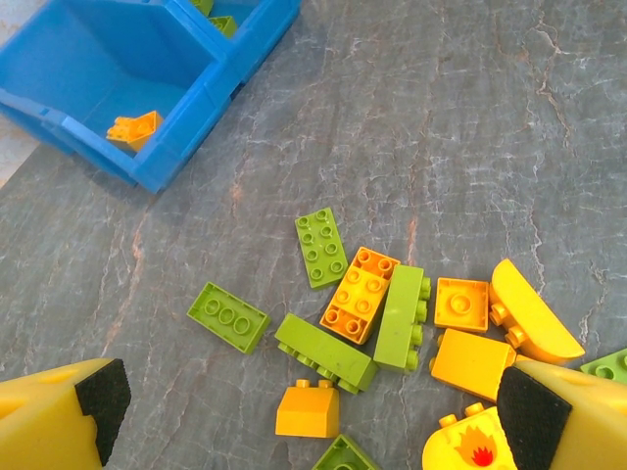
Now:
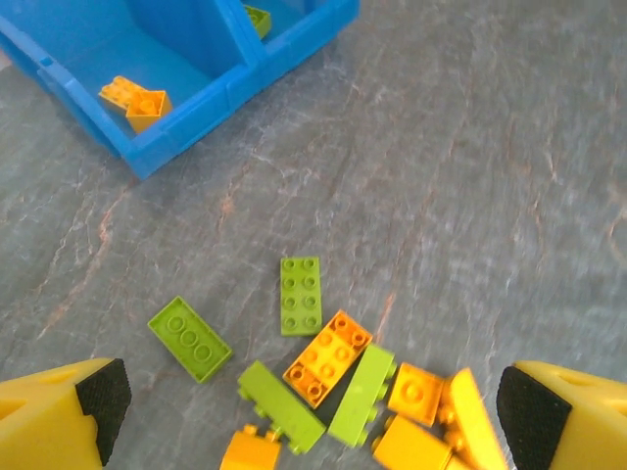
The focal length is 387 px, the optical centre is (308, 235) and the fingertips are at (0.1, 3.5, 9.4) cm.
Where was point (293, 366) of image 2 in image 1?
[327, 311]
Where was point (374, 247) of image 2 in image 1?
[384, 181]
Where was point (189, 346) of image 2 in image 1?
[228, 322]
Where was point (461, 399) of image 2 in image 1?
[508, 290]
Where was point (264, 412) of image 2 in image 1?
[307, 360]
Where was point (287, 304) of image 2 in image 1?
[309, 257]
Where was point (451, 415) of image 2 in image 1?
[501, 311]
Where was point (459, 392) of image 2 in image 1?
[503, 283]
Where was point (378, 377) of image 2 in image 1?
[413, 294]
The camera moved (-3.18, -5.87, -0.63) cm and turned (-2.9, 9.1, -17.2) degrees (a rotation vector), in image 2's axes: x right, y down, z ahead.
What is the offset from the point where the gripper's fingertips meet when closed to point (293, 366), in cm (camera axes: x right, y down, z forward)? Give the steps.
In image 1: (327, 311)
Lens distortion: small
With the camera's turn undone = (327, 311) rotated by (2.9, -9.1, 17.2) degrees = (246, 285)
Shift in y = 285 - 366 = -81 px
Pixels from centre = 285 - 235 = 50 px
Depth = (focal length × move down - pixels from centre × move ahead) / shift = (387 × (-5.87) - 50 × (-0.63)) / (-81) = (-2271.69 - (-31.5)) / (-81) = -2240.19 / (-81) = 27.7 cm
Right of the camera = (x - centre x) × depth / focal length = (293 - 308) × 27.7 / 387 = -1.1 cm
Down from the camera = (y - centre y) × depth / focal length = (366 - 235) × 27.7 / 387 = 9.4 cm
From the fingertips = (right, down, depth) - fingertips = (-1.1, 9.4, 27.7) - (0.1, 3.5, 9.4) = (-1.2, 5.9, 18.3) cm
Is that point where the fingertips would close? no
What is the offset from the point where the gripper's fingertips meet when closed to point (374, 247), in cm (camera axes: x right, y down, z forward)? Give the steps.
In image 1: (384, 181)
Lens distortion: small
With the camera's turn undone = (384, 181) rotated by (2.9, -9.1, 17.2) degrees = (338, 178)
Shift in y = 178 - 247 = -69 px
Pixels from centre = 178 - 235 = -57 px
Depth = (focal length × move down - pixels from centre × move ahead) / shift = (387 × (-5.87) - (-57) × (-0.63)) / (-69) = (-2271.69 - 35.91) / (-69) = -2307.6 / (-69) = 33.4 cm
Right of the camera = (x - centre x) × depth / focal length = (374 - 308) × 33.4 / 387 = 5.7 cm
Down from the camera = (y - centre y) × depth / focal length = (247 - 235) × 33.4 / 387 = 1.0 cm
From the fingertips = (right, down, depth) - fingertips = (5.7, 1.0, 33.4) - (0.1, 3.5, 9.4) = (5.6, -2.5, 24.0) cm
Is that point where the fingertips would close? no
